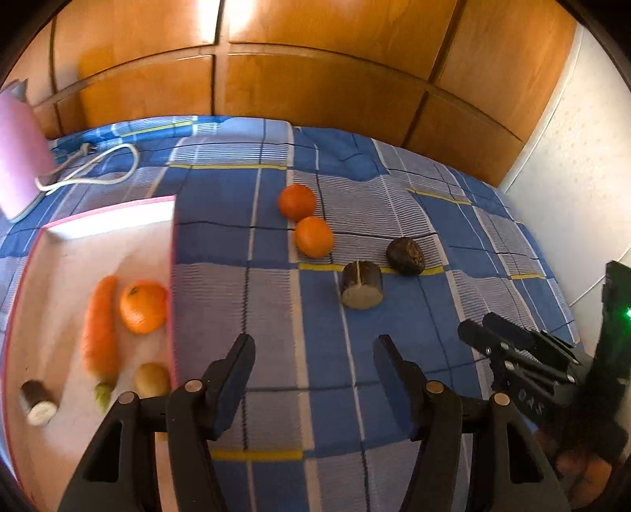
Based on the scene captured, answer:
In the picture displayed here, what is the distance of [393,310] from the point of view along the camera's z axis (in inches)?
8.33

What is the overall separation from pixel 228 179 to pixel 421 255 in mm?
243

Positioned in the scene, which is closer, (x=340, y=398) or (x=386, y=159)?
(x=340, y=398)

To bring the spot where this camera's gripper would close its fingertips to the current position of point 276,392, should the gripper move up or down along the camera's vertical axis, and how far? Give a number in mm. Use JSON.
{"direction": "down", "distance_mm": 46}

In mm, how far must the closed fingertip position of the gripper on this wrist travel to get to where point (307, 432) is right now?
71

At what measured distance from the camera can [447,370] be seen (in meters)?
0.18

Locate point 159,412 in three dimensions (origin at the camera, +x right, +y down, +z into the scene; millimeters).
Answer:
(-53, 47, 60)

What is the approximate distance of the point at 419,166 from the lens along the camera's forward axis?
0.38 metres

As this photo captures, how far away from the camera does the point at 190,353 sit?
0.15 metres

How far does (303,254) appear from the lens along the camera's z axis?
0.755 ft

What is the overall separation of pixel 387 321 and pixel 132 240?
0.26 m

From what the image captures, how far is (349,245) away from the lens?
24.9 centimetres

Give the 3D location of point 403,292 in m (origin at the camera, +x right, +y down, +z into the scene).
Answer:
(0.089, 0.018, 0.227)

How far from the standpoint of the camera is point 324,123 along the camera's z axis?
1.292 feet

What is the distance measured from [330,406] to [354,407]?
0.71 inches

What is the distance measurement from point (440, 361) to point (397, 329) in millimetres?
52

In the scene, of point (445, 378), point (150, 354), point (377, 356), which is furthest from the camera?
point (445, 378)

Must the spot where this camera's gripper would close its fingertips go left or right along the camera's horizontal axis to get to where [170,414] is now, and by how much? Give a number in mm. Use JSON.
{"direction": "left", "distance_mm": 43}

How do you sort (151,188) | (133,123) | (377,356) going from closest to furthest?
1. (377,356)
2. (151,188)
3. (133,123)

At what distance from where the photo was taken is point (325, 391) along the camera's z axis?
157 mm

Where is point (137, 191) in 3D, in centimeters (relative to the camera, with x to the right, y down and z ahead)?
(-21.7, -10.2, 22.9)

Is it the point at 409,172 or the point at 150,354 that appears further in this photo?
the point at 409,172

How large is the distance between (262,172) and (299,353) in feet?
0.76

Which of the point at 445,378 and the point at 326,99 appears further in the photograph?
the point at 326,99

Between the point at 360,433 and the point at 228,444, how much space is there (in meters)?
0.09

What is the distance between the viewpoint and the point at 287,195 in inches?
9.15

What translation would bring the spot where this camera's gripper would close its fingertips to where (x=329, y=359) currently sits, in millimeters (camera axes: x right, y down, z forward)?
(12, 29, 43)
